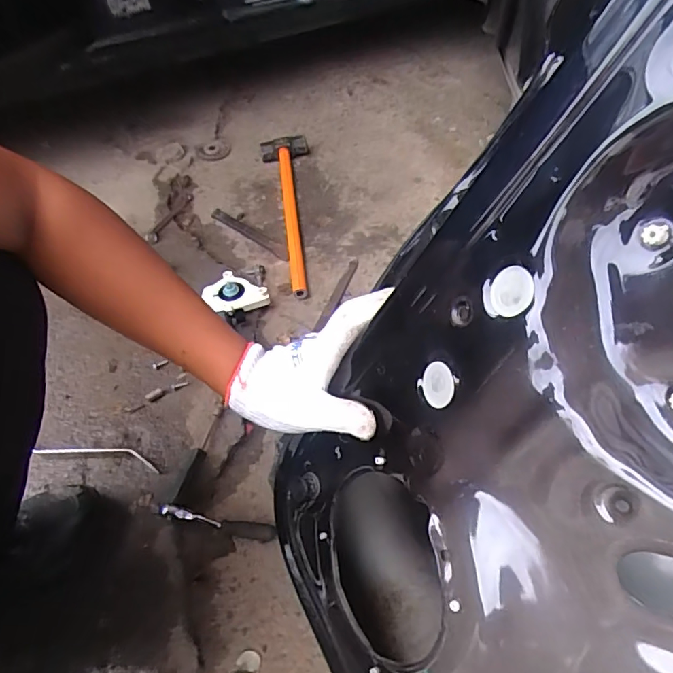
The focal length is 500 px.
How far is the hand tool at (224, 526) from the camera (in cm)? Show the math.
Opposite edges: (157, 511), (276, 535)
Real span across the line of sight ≈ 15.6 cm
Span in pixels = √((276 − 157)² + (535 − 511)²) = 121 px
Distance from the camera = focal length × real span / span in pixels = 500 × 15.6 / 121 = 64.5 cm
